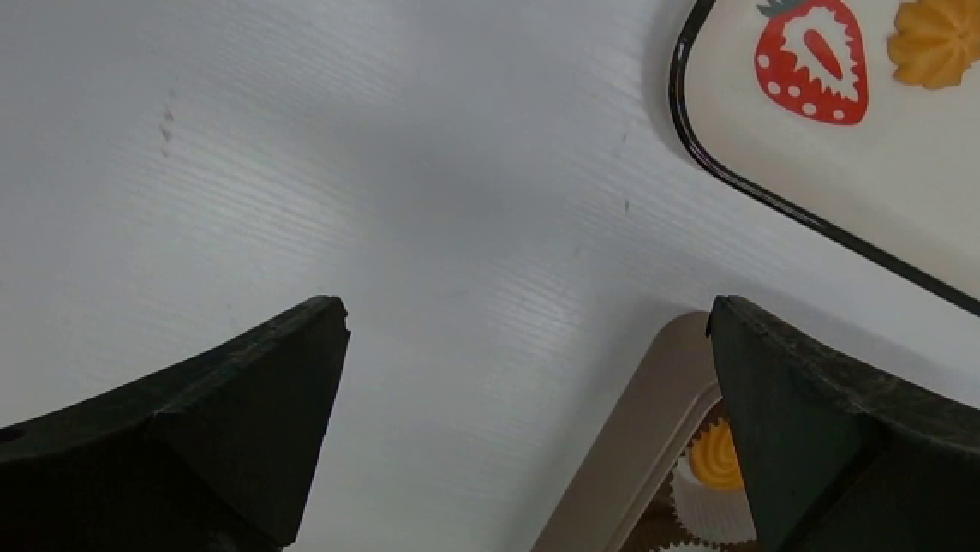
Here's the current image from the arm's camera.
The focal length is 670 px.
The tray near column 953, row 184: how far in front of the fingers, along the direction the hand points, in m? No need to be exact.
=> About 0.12 m along the axis.
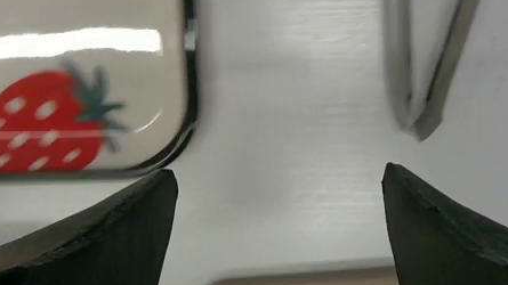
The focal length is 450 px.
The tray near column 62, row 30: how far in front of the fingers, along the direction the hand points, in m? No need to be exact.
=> About 0.11 m along the axis.
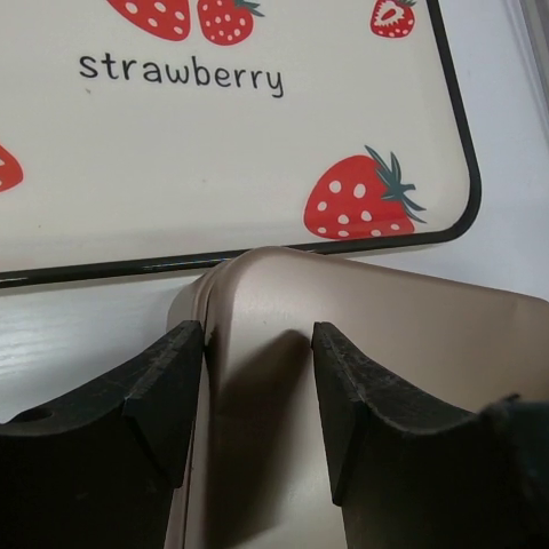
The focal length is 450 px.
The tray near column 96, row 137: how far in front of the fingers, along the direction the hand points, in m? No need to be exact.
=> About 0.10 m along the axis.
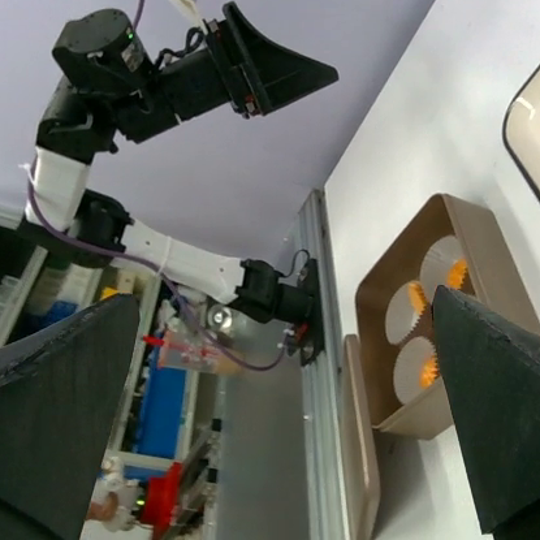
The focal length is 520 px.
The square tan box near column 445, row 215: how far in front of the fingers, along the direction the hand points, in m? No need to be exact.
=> About 0.27 m along the axis.
